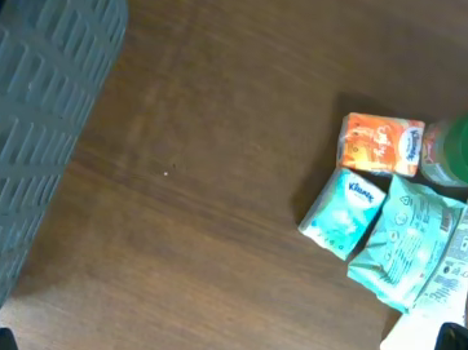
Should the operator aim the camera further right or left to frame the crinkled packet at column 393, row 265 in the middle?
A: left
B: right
B
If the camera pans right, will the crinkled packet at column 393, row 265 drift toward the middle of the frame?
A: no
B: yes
B
